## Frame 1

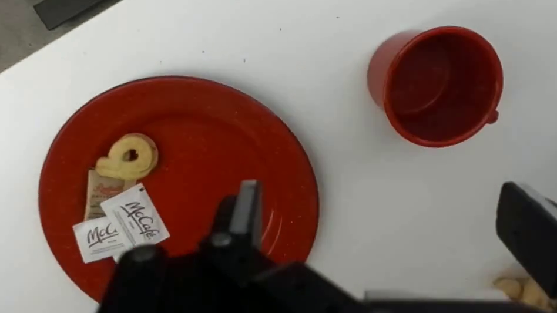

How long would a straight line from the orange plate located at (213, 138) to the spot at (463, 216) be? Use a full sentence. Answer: Measured point to point, the orange plate located at (213, 138) and the spot at (463, 216) are 27.4 centimetres apart.
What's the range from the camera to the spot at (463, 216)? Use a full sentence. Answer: The spot at (463, 216) has a depth from the camera of 45.2 centimetres.
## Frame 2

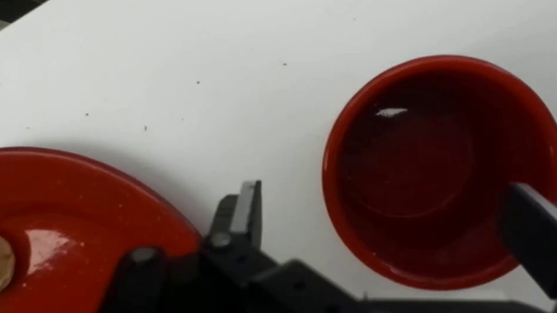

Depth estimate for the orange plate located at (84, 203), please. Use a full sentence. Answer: The camera is separated from the orange plate located at (84, 203) by 25.5 centimetres.
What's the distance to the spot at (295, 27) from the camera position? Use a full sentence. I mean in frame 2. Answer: Seen from the camera, the spot at (295, 27) lies at a depth of 24.6 centimetres.
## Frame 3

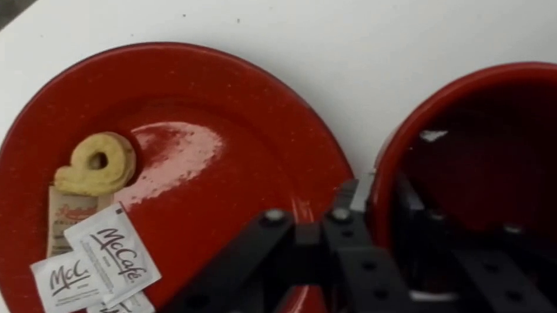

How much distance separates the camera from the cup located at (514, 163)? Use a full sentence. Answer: The cup located at (514, 163) is at a depth of 20.1 centimetres.
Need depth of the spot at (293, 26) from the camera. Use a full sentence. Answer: Looking through the camera, the spot at (293, 26) is about 28.6 centimetres away.
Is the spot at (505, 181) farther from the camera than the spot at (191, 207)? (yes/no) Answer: no
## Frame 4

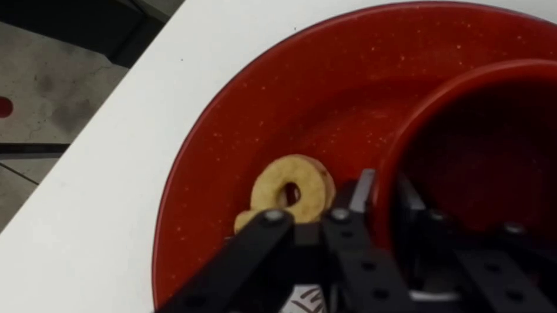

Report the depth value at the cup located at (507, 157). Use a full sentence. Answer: The cup located at (507, 157) is at a depth of 20.0 centimetres.
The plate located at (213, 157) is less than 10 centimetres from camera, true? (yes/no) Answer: no
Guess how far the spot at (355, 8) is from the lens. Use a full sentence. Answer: The spot at (355, 8) has a depth from the camera of 22.1 centimetres.
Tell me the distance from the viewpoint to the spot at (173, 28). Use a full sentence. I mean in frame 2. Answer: Along the camera's viewing axis, the spot at (173, 28) is 25.4 centimetres out.
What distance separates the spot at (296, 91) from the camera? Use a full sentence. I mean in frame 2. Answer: The spot at (296, 91) appears at a camera distance of 25.0 centimetres.
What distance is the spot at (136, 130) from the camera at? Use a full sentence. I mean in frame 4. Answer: The distance from the camera to the spot at (136, 130) is 25.4 centimetres.
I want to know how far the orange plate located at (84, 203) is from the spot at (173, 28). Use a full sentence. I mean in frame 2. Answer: The distance separating the orange plate located at (84, 203) and the spot at (173, 28) is roughly 11.4 centimetres.
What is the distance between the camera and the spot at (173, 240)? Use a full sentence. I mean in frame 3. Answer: Measured from the camera, the spot at (173, 240) is 31.3 centimetres away.
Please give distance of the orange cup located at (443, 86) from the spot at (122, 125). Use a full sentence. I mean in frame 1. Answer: The distance separating the orange cup located at (443, 86) and the spot at (122, 125) is roughly 29.9 centimetres.
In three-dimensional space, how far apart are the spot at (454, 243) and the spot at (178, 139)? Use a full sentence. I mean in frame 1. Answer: A straight line from the spot at (454, 243) to the spot at (178, 139) would be 31.0 centimetres long.
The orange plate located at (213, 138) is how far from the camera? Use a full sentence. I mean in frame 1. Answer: The orange plate located at (213, 138) appears at a camera distance of 41.1 centimetres.
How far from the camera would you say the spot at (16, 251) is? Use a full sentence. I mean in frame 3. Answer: Looking through the camera, the spot at (16, 251) is about 31.3 centimetres away.
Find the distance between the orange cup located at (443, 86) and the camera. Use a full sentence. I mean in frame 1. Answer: The distance between the lens and the orange cup located at (443, 86) is 40.3 centimetres.
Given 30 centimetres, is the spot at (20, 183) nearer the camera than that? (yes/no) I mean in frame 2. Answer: yes
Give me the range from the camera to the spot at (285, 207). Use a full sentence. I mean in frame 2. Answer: The distance from the camera to the spot at (285, 207) is 25.8 centimetres.
